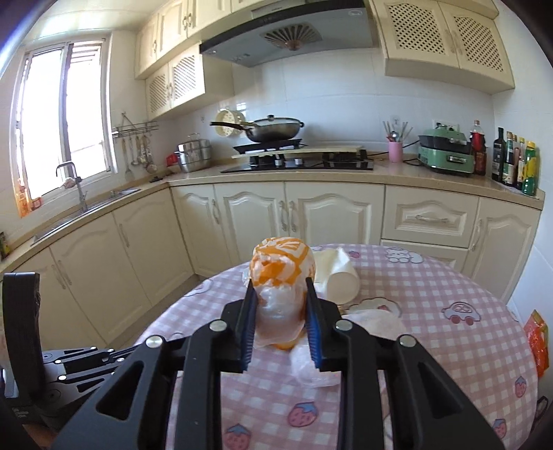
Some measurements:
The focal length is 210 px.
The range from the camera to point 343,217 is 82.0 centimetres.
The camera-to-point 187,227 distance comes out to 130.4 centimetres.
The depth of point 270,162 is 112.6 centimetres.
